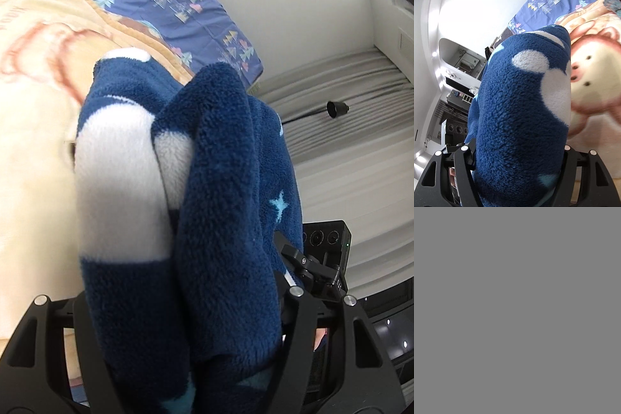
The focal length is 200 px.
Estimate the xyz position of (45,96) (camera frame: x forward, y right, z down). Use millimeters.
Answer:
(151, -196, -136)

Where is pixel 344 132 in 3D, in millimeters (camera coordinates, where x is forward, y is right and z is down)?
(1144, 1046, -545)

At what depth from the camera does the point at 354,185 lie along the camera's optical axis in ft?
3.598

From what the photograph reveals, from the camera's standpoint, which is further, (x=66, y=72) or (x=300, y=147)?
(x=300, y=147)

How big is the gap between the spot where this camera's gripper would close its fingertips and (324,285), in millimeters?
118

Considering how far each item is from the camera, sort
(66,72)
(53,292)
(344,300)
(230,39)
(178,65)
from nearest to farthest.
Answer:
(344,300)
(53,292)
(66,72)
(178,65)
(230,39)

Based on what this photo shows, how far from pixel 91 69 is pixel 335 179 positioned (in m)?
1.460

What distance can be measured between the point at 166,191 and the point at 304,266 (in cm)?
13.2

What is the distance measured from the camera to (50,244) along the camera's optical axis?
5.17 inches

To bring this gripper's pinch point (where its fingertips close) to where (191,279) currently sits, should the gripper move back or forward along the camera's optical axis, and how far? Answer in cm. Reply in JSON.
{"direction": "back", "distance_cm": 7.5}

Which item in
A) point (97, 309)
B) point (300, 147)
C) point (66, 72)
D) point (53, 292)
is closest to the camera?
point (97, 309)

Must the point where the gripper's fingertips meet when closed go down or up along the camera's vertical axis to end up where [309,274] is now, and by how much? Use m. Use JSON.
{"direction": "down", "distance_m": 0.024}

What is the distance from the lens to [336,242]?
20.1 centimetres

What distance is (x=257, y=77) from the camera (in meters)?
1.269

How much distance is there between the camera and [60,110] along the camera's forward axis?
170 millimetres

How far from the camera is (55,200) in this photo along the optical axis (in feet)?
0.477

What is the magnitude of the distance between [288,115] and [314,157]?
1.406ft

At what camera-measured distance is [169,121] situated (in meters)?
0.061

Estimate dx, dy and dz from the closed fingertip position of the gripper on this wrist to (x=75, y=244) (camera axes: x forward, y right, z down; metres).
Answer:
(0.023, -0.115, 0.004)

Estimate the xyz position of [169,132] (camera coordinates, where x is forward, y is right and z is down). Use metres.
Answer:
(0.061, -0.012, -0.025)

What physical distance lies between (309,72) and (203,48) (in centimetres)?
109.7

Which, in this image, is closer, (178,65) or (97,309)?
(97,309)

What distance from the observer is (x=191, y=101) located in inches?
2.41

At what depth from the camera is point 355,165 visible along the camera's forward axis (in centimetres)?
110.0

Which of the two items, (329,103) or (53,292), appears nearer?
(53,292)

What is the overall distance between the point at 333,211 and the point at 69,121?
1.428m

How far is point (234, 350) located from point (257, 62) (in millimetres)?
1634
